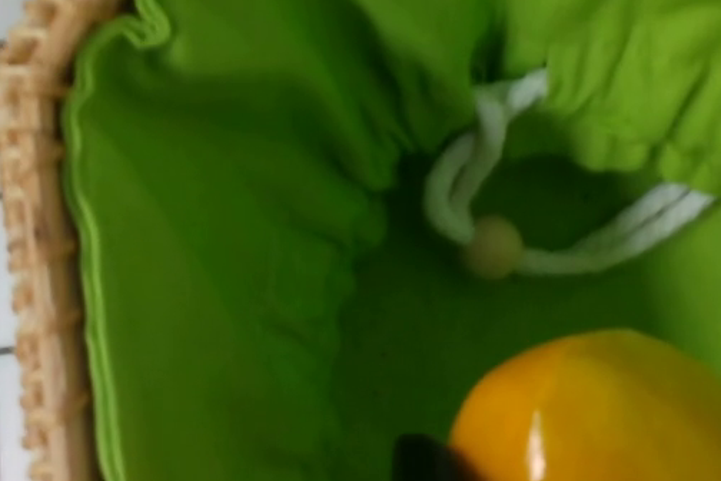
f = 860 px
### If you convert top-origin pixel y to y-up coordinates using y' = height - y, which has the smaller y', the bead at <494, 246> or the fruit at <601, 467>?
the fruit

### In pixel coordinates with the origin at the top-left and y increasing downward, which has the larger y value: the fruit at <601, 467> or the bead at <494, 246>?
the fruit

